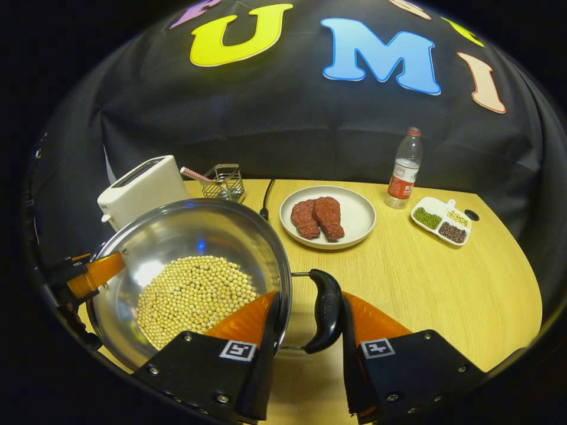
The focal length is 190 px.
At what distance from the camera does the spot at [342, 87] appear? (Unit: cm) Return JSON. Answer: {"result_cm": 38}
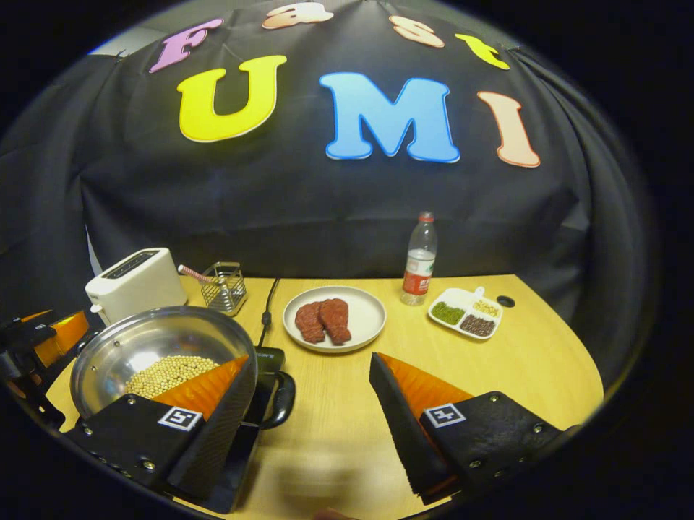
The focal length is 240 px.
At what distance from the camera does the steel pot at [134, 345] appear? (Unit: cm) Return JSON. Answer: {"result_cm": 19}
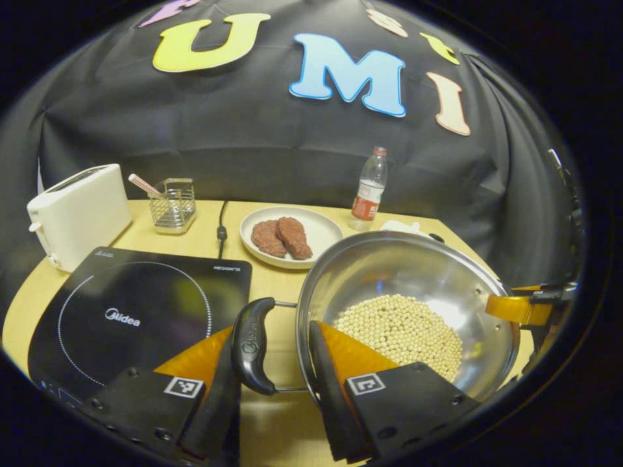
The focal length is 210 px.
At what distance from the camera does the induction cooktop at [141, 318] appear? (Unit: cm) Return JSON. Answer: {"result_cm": 14}
